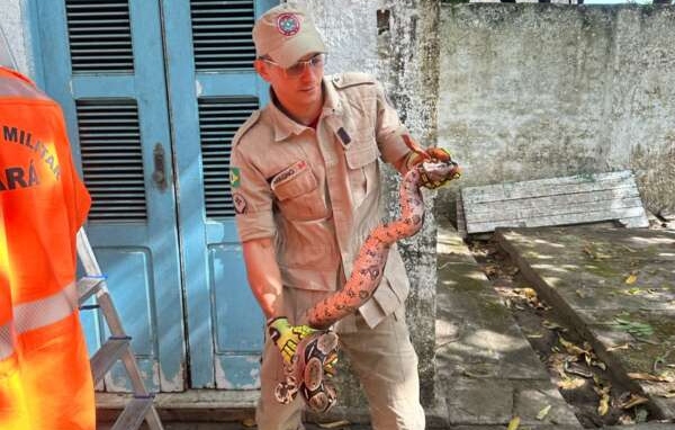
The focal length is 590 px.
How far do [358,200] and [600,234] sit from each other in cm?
583

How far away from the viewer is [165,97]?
309 cm

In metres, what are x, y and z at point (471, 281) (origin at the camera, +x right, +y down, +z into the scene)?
(1.31, 0.65, 5.73)

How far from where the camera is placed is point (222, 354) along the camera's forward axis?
3393mm

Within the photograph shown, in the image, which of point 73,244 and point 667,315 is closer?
point 73,244

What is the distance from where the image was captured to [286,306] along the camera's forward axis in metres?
2.34

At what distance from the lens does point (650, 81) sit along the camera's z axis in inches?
306

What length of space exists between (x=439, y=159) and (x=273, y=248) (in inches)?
27.7

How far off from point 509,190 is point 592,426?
14.7ft

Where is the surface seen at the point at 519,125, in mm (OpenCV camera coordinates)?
(2411, -1187, 7801)

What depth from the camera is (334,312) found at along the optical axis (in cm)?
201

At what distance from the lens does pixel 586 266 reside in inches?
237

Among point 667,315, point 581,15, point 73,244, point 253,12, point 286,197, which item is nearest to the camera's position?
point 73,244

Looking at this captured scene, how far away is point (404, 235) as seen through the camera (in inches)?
80.1

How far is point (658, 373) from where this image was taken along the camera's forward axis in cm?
383

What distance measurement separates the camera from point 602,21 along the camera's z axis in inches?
299

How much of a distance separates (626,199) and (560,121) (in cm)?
134

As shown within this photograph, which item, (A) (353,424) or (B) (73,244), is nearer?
(B) (73,244)

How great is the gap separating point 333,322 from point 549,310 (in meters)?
3.84

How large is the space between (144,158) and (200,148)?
305 millimetres

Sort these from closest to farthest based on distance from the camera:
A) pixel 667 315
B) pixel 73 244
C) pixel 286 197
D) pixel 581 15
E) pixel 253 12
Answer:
1. pixel 73 244
2. pixel 286 197
3. pixel 253 12
4. pixel 667 315
5. pixel 581 15

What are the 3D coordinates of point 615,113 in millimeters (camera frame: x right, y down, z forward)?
(3684, -1347, 7777)

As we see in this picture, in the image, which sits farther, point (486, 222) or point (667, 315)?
point (486, 222)
